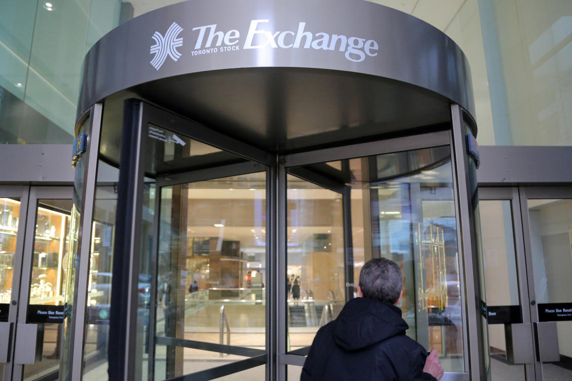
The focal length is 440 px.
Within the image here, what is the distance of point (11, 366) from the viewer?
12.8 feet

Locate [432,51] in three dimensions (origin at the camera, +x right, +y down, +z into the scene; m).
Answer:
(0.71, -0.67, 2.12)

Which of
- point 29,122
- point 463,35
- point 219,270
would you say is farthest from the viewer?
point 463,35

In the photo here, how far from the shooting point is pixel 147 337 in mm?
2211

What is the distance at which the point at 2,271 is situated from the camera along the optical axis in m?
4.28

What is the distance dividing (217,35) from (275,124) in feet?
3.06

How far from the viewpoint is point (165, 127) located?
233cm

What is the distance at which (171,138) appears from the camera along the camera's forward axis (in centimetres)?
242

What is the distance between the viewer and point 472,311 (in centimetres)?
207

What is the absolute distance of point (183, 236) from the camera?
10.2 ft

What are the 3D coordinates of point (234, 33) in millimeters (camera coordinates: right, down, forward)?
(-223, -675, 1867)

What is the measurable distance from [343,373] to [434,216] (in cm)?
180

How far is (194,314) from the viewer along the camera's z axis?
10.5 ft

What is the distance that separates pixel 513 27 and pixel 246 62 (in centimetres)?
571

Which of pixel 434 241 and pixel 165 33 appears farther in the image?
pixel 434 241

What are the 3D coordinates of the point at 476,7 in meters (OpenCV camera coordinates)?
(2.72, -2.62, 6.29)

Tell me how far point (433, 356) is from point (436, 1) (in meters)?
5.44

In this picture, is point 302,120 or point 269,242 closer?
point 302,120

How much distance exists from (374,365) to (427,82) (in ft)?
4.28

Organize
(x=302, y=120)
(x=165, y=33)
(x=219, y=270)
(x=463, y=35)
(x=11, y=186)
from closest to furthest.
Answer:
(x=165, y=33)
(x=302, y=120)
(x=219, y=270)
(x=11, y=186)
(x=463, y=35)

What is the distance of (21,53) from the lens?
536cm

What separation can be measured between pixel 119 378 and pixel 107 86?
135cm

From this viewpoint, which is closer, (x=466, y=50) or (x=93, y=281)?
(x=93, y=281)
